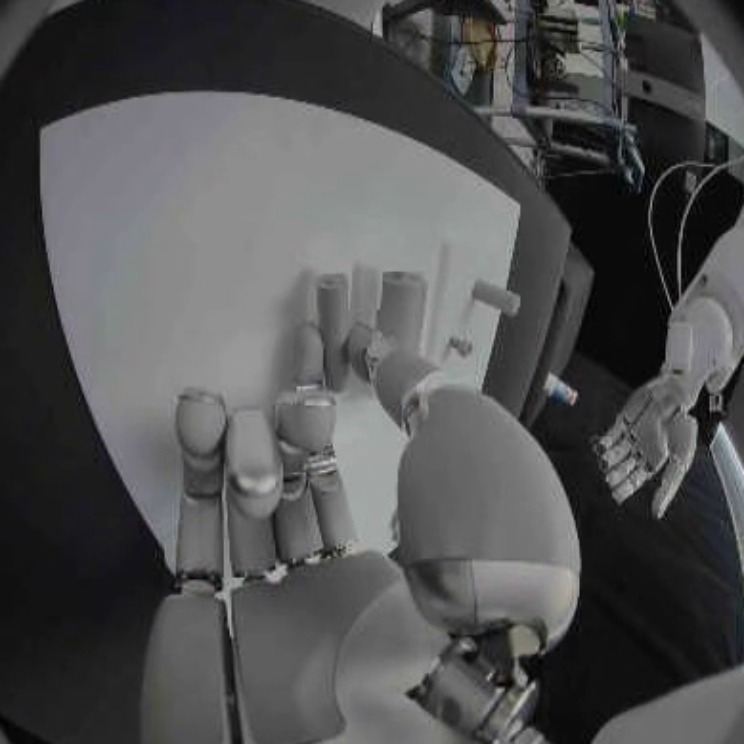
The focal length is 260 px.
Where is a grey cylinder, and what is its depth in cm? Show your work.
Pixel: (400, 318)
Opposite edges: (380, 307), (424, 313)
Size in pixels = √((424 - 380)² + (313 - 307)²) = 44 px
Actual size ≈ 2.5 cm
Depth = focal length × actual size / size in pixels = 260 × 2.5 / 44 = 14.8 cm
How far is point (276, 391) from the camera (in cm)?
13.7
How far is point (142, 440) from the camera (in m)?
0.095
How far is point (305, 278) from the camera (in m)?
0.122
